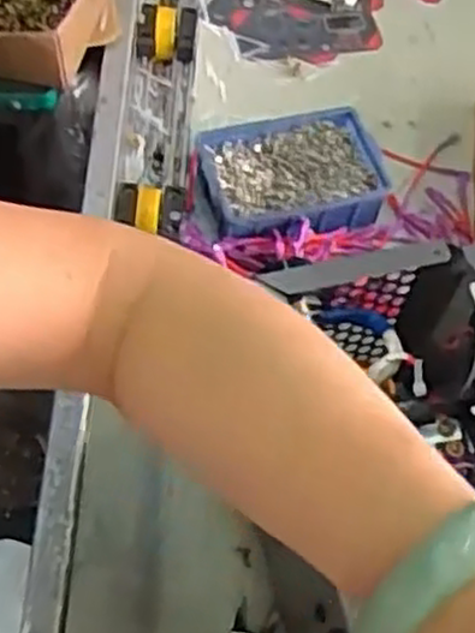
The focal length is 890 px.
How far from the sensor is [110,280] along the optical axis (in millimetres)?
321

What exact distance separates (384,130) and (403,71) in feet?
0.291

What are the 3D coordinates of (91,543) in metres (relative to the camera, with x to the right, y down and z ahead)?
(-0.088, 0.138, 0.533)

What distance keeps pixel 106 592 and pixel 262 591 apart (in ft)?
0.304

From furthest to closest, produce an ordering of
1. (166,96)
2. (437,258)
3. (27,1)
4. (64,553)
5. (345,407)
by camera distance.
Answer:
(166,96)
(27,1)
(64,553)
(437,258)
(345,407)

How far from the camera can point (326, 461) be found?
284mm

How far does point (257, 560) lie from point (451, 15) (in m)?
0.652

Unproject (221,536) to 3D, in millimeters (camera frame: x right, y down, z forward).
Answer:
(-10, 135, 542)

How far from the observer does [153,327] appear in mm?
311

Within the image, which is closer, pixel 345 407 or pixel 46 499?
pixel 345 407

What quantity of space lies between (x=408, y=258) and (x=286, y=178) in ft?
0.998

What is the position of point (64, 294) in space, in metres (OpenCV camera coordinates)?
(-0.061, -0.008, 0.315)

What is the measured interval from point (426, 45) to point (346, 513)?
29.41 inches

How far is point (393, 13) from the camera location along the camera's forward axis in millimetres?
944

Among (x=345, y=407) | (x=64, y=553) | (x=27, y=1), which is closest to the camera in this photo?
(x=345, y=407)

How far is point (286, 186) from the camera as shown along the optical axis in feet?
2.473

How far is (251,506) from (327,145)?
515 millimetres

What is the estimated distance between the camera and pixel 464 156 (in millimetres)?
829

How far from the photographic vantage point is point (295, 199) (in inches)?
29.28

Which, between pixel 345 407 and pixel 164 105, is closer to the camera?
pixel 345 407

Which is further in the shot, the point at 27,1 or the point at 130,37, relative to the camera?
the point at 130,37

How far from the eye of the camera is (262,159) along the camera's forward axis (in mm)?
763

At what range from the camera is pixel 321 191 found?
747mm
